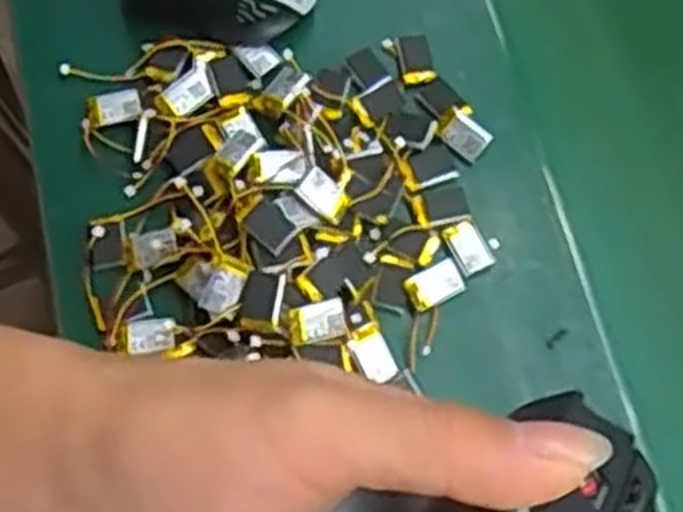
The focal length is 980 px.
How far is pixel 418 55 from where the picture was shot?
0.62 m

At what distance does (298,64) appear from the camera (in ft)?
1.98

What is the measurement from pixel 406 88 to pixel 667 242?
0.18 meters

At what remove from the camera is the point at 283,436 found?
0.668ft

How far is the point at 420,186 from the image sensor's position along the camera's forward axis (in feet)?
1.94

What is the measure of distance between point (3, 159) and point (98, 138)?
43.5 cm

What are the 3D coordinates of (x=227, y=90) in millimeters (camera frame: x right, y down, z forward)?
(-72, -104, 610)

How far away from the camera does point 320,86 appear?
0.60 metres

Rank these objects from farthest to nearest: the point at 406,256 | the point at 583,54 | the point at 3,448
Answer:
the point at 583,54, the point at 406,256, the point at 3,448

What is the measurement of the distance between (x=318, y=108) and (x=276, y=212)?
8.6cm

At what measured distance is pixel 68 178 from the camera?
1.952ft

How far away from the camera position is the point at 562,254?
58.9cm

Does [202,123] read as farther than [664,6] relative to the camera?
No

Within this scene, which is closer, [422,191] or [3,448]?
[3,448]

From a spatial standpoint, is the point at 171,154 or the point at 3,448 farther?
the point at 171,154

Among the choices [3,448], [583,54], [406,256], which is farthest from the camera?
[583,54]

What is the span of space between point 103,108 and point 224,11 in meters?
0.10

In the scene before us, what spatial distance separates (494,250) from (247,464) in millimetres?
401

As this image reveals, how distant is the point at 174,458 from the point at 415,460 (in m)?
0.05

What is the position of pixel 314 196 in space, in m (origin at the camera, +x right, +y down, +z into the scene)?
(-0.016, -0.034, 0.556)

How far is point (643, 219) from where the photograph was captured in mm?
610

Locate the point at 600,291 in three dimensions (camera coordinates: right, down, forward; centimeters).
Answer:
(15.2, 2.0, 58.5)

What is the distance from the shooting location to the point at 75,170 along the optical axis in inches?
23.58
